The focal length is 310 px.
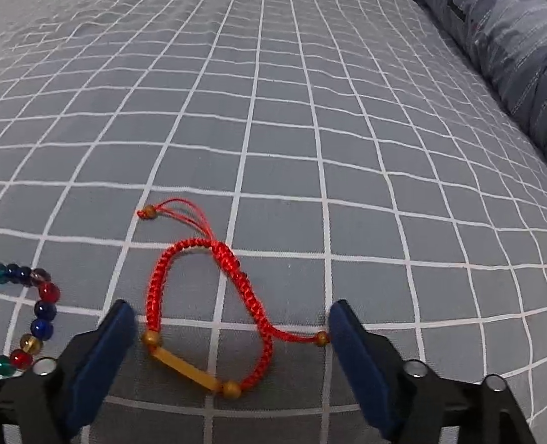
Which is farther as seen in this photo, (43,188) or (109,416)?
(43,188)

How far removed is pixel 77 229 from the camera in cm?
13.6

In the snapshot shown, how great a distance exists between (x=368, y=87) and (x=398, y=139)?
0.090m

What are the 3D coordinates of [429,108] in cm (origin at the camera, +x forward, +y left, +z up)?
(29.8, -17.9, 12.6)

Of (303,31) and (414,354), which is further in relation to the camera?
(303,31)

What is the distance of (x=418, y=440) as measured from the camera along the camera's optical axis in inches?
1.89

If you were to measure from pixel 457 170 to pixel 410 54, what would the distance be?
28.4cm

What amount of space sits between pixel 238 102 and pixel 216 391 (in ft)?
0.665

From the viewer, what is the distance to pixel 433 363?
0.423 feet

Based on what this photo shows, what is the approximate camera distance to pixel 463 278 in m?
0.163

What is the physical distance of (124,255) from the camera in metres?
0.134

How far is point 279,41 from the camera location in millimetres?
329

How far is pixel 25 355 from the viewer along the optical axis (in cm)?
9.1

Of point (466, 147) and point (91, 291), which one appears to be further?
point (466, 147)

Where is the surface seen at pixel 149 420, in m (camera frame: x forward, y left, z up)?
(0.094, 0.046, -0.078)

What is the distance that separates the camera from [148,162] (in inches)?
6.78

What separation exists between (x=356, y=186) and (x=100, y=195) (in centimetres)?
15.5
